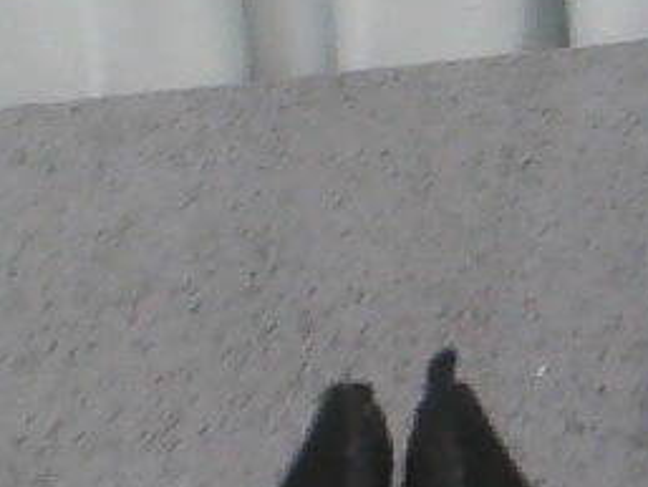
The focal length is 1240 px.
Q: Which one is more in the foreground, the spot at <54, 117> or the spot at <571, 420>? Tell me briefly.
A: The spot at <571, 420>, it seems.
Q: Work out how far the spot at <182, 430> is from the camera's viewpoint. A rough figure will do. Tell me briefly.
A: 40 centimeters or so.
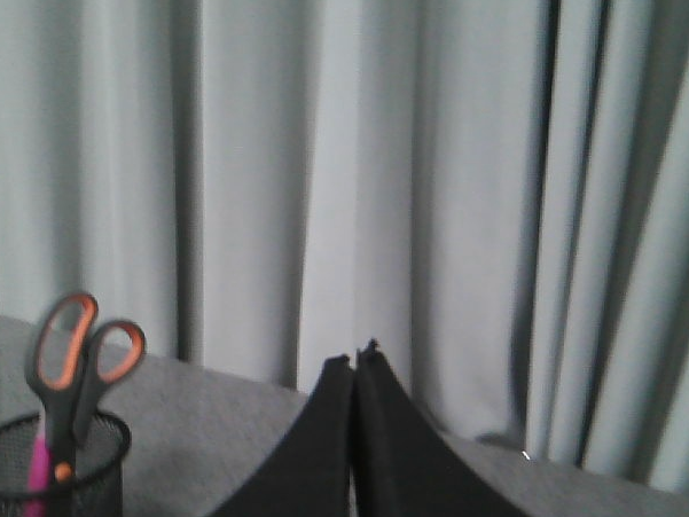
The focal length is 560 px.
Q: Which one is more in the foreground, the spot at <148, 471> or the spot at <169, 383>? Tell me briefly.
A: The spot at <148, 471>, it seems.
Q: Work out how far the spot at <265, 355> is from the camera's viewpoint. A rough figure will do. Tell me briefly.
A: 63 centimeters or so.
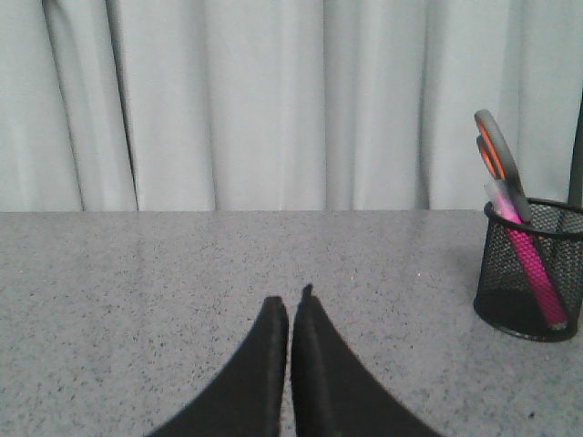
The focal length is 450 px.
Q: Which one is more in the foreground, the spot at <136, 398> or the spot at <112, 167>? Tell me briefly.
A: The spot at <136, 398>, it seems.
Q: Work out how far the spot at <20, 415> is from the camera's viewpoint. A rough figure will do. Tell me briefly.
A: 28 centimeters or so.
